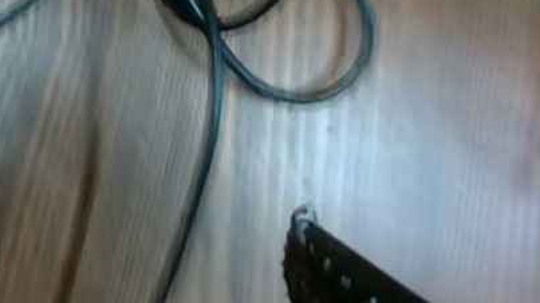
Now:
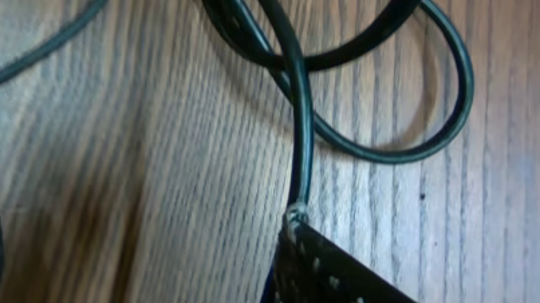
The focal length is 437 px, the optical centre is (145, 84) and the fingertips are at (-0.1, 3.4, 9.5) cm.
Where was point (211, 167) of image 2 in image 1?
[156, 109]
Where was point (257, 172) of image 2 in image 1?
[194, 112]
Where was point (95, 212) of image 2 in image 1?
[60, 148]
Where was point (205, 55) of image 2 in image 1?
[150, 16]
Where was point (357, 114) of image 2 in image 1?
[278, 63]
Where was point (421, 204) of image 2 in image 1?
[328, 135]
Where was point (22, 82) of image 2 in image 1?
out of view
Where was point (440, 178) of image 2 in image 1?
[344, 114]
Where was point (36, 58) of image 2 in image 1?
[5, 21]
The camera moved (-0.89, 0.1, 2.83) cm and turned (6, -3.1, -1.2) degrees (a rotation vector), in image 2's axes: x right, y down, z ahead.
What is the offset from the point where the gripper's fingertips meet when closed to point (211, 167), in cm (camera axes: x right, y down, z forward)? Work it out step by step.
In image 1: (156, 109)
Lens distortion: small
With the camera's turn undone = (156, 109) rotated by (-6, 3.1, 1.2) degrees = (179, 156)
Disparity in x = 179 - 211 = -32 px
Pixels from centre = 179 - 145 = 34 px
Depth = (focal length * move right - pixels from centre * move ahead) / disparity = (437 * (-0.89) - 34 * 2.83) / (-32) = (-388.93 - 96.22) / (-32) = -485.15 / (-32) = 15.2 cm
Right of the camera = (x - centre x) * depth / focal length = (211 - 145) * 15.2 / 437 = 2.3 cm
Down from the camera = (y - centre y) * depth / focal length = (167 - 84) * 15.2 / 437 = 2.9 cm
From the fingertips = (right, down, depth) - fingertips = (2.3, 2.9, 15.2) - (-0.1, 3.4, 9.5) = (2.4, -0.5, 5.7) cm
Would closing now pinch that exact spot? no
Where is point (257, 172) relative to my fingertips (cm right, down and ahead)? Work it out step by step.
In image 1: (194, 112)
Lens distortion: small
With the camera's turn undone = (194, 112) rotated by (-6, 3.1, 1.2) degrees = (218, 160)
Disparity in x = 218 - 257 = -39 px
Pixels from centre = 218 - 145 = 73 px
Depth = (focal length * move right - pixels from centre * move ahead) / disparity = (437 * (-0.89) - 73 * 2.83) / (-39) = (-388.93 - 206.59) / (-39) = -595.52 / (-39) = 15.3 cm
Right of the camera = (x - centre x) * depth / focal length = (257 - 145) * 15.3 / 437 = 3.9 cm
Down from the camera = (y - centre y) * depth / focal length = (172 - 84) * 15.3 / 437 = 3.1 cm
From the fingertips = (right, down, depth) - fingertips = (3.9, 3.1, 15.3) - (-0.1, 3.4, 9.5) = (4.0, -0.3, 5.8) cm
Would closing now pinch that exact spot? no
